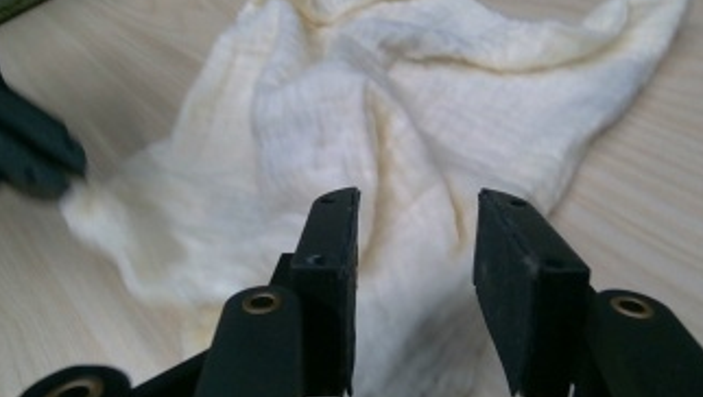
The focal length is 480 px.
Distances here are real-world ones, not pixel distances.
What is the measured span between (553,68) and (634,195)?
2.95 inches

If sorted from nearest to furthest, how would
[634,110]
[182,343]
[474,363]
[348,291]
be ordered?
1. [348,291]
2. [474,363]
3. [182,343]
4. [634,110]

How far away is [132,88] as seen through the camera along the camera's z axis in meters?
0.273

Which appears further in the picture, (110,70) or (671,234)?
(110,70)

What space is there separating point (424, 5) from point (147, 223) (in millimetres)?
187

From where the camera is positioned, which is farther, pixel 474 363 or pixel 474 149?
pixel 474 149

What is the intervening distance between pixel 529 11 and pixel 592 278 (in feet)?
0.508

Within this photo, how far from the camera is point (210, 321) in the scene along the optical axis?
179 mm

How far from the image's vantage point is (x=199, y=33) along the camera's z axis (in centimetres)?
29.2

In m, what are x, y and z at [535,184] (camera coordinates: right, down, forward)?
(0.074, -0.006, 0.186)

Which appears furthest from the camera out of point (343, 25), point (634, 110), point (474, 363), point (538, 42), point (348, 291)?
point (343, 25)

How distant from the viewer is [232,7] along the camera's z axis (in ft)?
0.994

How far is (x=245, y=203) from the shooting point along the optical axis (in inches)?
8.16

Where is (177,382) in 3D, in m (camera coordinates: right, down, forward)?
(-0.023, 0.024, 0.064)

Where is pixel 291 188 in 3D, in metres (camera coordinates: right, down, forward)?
(-0.023, -0.004, 0.184)

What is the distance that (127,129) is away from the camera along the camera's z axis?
9.94 inches

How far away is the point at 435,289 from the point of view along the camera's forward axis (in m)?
0.161

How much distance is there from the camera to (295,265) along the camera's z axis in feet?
0.237

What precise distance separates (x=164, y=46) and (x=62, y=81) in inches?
2.55

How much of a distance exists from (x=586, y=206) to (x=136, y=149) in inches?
8.26

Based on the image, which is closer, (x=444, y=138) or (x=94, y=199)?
(x=94, y=199)

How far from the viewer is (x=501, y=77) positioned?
0.733 feet

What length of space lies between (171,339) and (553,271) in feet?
0.497
